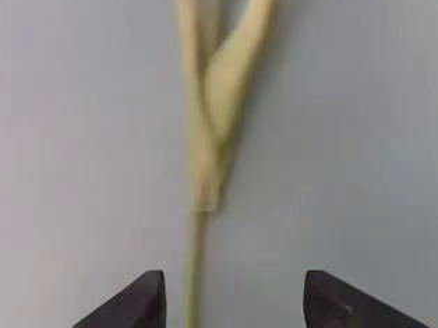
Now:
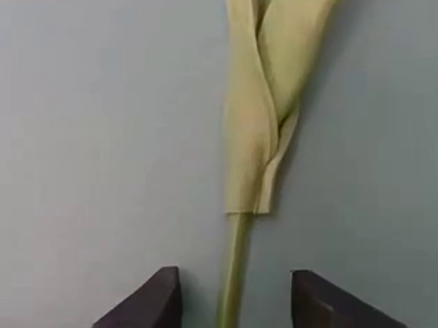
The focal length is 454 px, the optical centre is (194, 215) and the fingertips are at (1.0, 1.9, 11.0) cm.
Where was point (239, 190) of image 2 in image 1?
[195, 196]
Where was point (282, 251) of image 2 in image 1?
[232, 241]
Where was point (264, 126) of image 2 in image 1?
[208, 154]
